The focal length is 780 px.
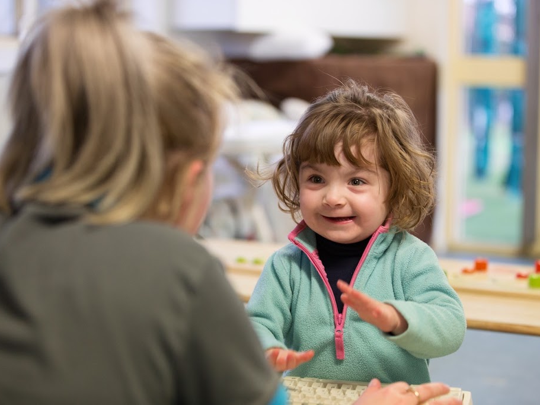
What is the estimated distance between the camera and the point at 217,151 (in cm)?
76

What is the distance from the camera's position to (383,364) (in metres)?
1.11

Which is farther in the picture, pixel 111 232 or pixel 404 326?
pixel 404 326

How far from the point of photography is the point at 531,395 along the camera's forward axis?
2.33 meters

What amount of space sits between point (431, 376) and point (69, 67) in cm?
200

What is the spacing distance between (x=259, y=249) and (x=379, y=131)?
897mm

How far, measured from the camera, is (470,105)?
4.08 meters

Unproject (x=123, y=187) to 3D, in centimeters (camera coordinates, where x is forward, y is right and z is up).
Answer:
(66, -12, 1)

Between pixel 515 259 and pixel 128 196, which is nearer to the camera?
pixel 128 196

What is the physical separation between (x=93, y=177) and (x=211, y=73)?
154mm

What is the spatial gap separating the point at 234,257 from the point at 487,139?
2.69 metres

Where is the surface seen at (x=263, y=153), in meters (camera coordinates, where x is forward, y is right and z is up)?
(3.06, -0.03, 0.19)

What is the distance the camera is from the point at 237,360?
0.65 m

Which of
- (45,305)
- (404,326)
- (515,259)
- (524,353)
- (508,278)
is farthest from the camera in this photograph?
(515,259)

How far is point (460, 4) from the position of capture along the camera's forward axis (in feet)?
13.1

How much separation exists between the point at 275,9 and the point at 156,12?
0.54m

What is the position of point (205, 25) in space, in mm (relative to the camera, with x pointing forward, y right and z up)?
(3564, -293, 807)

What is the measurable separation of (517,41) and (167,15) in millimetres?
1729

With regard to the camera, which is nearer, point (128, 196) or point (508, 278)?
point (128, 196)

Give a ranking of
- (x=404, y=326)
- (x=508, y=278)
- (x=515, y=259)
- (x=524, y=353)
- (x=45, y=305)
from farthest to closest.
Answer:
(x=515, y=259)
(x=524, y=353)
(x=508, y=278)
(x=404, y=326)
(x=45, y=305)

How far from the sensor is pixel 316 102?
123 centimetres

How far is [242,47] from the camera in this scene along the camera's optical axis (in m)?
3.75

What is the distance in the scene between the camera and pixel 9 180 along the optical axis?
2.36 ft
